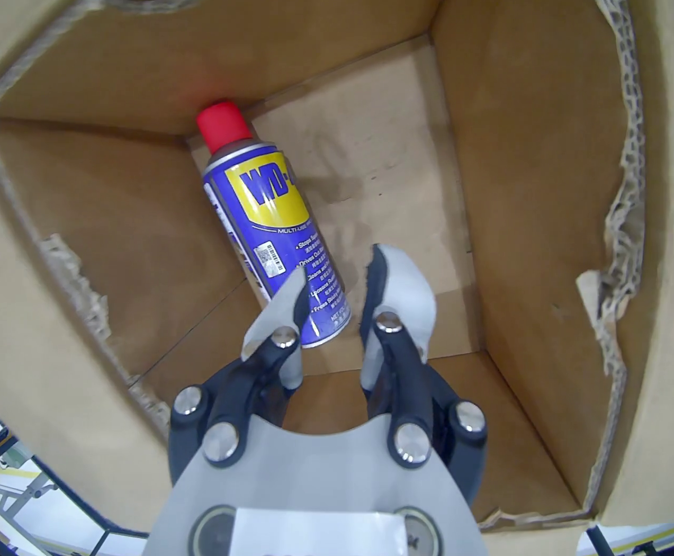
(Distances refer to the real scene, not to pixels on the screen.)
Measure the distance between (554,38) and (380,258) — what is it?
0.098 m

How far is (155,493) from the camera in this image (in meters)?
0.155

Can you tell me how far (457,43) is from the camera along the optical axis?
134 millimetres

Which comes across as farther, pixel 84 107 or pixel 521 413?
pixel 521 413

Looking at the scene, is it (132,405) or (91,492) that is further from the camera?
(91,492)

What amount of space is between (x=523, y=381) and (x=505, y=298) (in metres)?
0.064

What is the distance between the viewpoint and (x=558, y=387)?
140 mm

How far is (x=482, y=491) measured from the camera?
162 millimetres

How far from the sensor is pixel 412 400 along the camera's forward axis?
0.067 m

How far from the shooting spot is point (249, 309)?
0.253 meters

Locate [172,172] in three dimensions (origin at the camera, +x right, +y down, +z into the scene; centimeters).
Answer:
(-13.3, -8.4, 19.2)

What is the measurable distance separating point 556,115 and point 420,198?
132mm

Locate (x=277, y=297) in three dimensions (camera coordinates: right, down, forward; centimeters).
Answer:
(-2.5, 0.8, 10.4)

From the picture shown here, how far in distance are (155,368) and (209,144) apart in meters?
0.154

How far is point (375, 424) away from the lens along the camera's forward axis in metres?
0.062

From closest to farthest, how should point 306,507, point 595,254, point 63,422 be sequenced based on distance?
point 306,507
point 595,254
point 63,422

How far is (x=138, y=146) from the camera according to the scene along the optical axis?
164 millimetres

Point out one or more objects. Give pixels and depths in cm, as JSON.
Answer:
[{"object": "blue spray can", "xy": [275, 231], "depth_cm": 17.8}]
